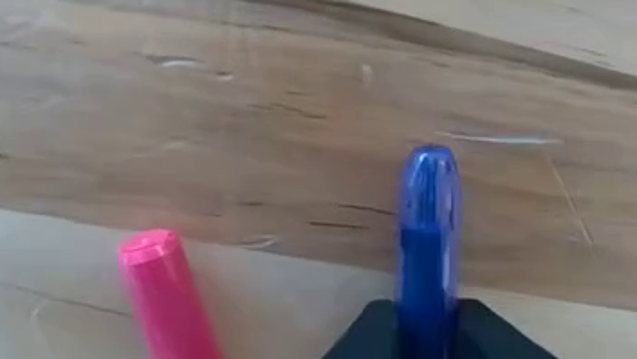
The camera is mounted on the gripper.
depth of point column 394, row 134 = 96mm
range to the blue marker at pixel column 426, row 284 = 94mm
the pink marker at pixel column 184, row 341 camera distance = 97mm
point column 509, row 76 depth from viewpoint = 96mm
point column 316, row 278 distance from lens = 101mm
